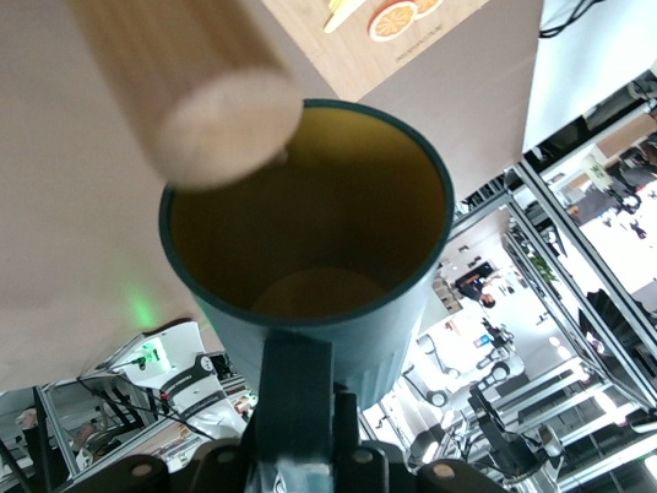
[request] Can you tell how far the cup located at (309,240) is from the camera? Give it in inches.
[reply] About 7.7 in.
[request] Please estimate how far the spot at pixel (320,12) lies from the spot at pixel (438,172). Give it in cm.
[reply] ~39.1 cm
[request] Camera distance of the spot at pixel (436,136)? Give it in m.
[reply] Around 0.971 m.
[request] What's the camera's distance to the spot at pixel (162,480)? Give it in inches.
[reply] About 4.3 in from the camera.
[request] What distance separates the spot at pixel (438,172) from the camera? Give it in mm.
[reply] About 135 mm from the camera.
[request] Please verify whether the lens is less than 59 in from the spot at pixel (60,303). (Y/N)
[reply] Y
